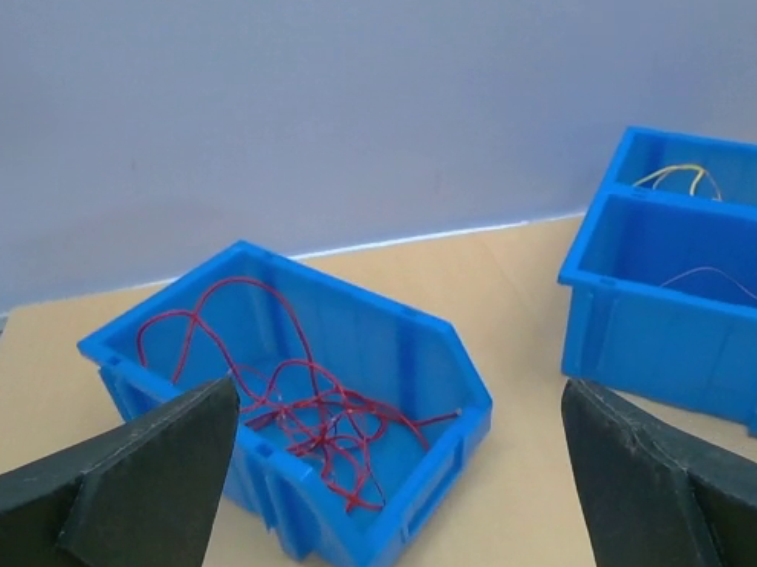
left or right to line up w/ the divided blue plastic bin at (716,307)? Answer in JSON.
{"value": "right"}

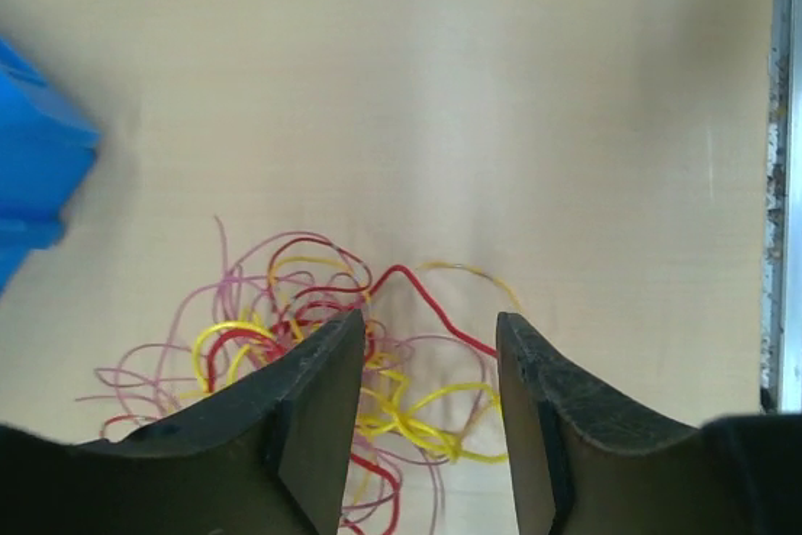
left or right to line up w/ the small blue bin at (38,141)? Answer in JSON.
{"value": "left"}

